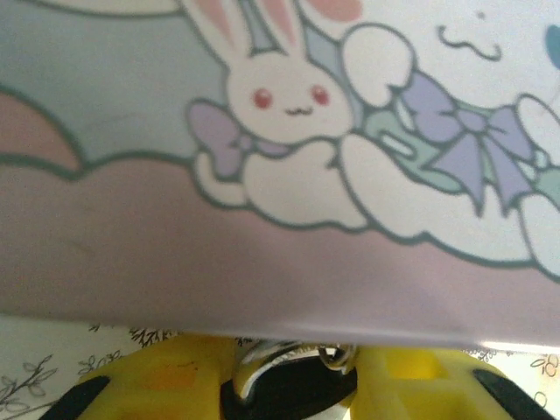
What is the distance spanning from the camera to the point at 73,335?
0.086 m

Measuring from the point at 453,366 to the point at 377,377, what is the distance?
0.60 inches

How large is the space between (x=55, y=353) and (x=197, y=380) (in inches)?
1.82

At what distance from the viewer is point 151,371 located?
6.7 cm

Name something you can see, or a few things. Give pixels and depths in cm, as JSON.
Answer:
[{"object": "tiny dark padlock", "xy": [293, 395], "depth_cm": 5.3}]

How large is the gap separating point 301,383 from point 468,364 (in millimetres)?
34

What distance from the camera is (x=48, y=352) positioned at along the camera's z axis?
8.4 cm

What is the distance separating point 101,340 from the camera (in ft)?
0.287

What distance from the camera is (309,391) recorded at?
54 millimetres

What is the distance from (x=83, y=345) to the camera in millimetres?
86

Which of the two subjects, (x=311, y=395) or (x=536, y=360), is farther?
(x=536, y=360)

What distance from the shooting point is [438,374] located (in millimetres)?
64

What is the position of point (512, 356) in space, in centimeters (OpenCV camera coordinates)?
(8.6, 5.5, 12.7)

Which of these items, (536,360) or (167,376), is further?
(536,360)

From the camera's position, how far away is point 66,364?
0.084 m

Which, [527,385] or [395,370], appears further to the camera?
[527,385]

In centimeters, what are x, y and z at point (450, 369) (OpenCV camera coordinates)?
(3.1, 3.0, 6.3)
